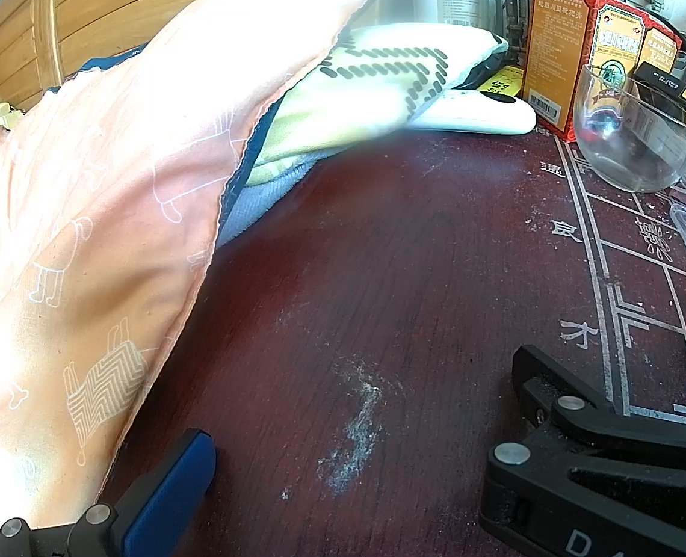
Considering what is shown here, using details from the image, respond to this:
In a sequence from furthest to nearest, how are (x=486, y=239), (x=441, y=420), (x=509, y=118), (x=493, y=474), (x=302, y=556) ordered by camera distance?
(x=509, y=118)
(x=486, y=239)
(x=441, y=420)
(x=302, y=556)
(x=493, y=474)

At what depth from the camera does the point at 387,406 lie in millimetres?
113

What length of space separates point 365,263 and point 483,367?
6.6 cm

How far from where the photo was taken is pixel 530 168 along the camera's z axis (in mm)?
210

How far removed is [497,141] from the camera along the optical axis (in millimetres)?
235

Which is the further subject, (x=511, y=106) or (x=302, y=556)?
(x=511, y=106)

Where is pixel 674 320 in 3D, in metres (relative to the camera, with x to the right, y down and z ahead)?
(0.156, 0.013, 0.123)

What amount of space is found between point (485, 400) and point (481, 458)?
20 millimetres

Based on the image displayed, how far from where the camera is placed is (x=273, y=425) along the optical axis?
111 mm

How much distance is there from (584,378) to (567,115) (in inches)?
8.47

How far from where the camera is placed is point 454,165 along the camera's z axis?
0.210 metres

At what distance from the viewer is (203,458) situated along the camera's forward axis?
9.3cm

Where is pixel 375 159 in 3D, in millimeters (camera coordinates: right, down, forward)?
(19, -73, 217)

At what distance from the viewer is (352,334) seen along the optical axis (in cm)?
13.3

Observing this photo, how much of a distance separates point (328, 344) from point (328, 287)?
0.027 metres

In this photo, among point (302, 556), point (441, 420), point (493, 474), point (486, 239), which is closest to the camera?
point (493, 474)

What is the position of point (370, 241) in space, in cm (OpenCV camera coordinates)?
(1.2, -1.7, 16.6)

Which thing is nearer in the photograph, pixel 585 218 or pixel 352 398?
pixel 352 398

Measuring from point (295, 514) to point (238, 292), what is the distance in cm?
9.2

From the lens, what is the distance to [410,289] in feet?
0.479

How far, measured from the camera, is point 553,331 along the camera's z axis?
0.416ft

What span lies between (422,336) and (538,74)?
0.823ft

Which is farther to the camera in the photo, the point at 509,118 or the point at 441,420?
the point at 509,118
